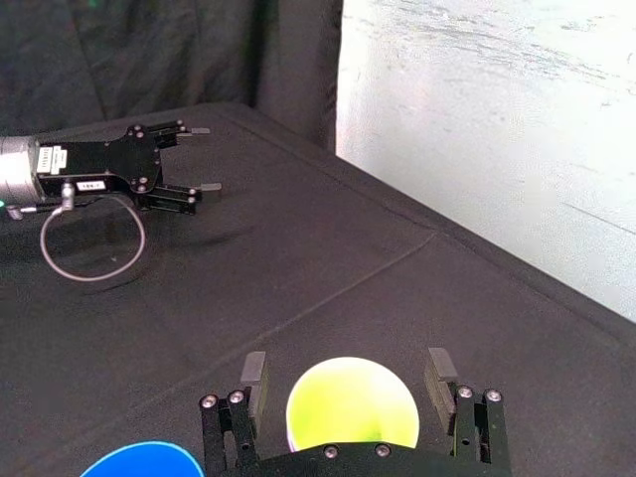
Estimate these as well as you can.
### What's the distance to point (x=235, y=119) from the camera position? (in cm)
~74.0 centimetres.

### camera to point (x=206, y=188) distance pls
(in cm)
~35.6 centimetres.

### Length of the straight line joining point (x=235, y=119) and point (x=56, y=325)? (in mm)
~510 millimetres.

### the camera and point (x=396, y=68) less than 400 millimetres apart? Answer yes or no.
No.

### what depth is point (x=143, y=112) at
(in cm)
~74.3 centimetres.

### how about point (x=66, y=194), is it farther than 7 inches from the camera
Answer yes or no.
Yes.

